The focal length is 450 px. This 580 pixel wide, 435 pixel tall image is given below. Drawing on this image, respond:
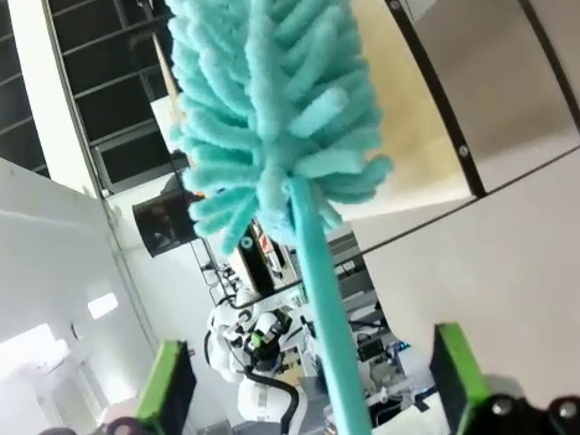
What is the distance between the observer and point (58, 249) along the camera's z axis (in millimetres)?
4043

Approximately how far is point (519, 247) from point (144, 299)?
6170 mm

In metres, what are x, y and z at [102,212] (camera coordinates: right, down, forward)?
(-2.750, -0.073, 6.237)

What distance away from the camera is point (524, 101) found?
1.374 ft

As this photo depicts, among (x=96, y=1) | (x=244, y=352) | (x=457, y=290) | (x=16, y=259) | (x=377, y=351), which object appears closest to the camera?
(x=457, y=290)

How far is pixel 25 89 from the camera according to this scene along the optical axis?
219.16 inches

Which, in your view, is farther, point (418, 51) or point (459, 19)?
point (459, 19)

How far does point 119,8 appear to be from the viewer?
607.9 centimetres

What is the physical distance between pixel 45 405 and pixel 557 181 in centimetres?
311.6

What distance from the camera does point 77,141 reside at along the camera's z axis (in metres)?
5.760

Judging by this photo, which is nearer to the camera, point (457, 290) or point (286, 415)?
point (457, 290)

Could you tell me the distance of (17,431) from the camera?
2.055 meters

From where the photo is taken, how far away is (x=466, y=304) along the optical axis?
705mm

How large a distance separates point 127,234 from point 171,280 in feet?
3.047

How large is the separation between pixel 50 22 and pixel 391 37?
7.069 m

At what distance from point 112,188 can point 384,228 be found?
5985 mm

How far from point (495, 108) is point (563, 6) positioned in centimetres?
16.6

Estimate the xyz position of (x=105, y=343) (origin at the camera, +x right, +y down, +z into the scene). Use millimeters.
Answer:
(-1889, 1321, 4286)

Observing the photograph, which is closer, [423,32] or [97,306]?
[423,32]

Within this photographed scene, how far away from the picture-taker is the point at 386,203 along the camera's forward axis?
478 millimetres

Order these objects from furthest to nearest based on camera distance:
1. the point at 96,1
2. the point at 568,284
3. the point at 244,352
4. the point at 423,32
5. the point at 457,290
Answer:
the point at 96,1, the point at 244,352, the point at 457,290, the point at 423,32, the point at 568,284

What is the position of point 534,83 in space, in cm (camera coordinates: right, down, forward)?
(24.8, -13.2, 39.5)

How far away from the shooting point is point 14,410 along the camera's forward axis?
212.8 cm
